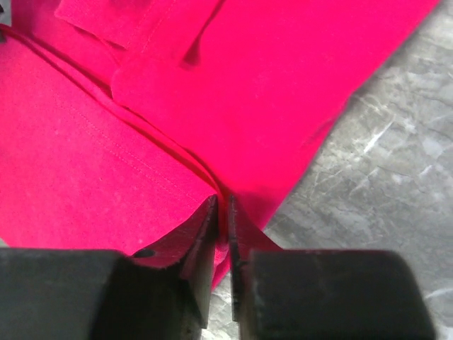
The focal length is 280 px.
Along the approach vector, what's the offset from the TCP to the red cloth at column 227, row 92, in cm? Use a full sentence.
Along the tool axis, the red cloth at column 227, row 92 sits beyond the tool tip by 3.6 cm.
What is the lateral distance, with direction, from the gripper tips to the red cloth at column 227, row 92, in cm? Use a full sentence.
Relative to the jaws, the side-to-side position of the red cloth at column 227, row 92 is 0.3 cm right.
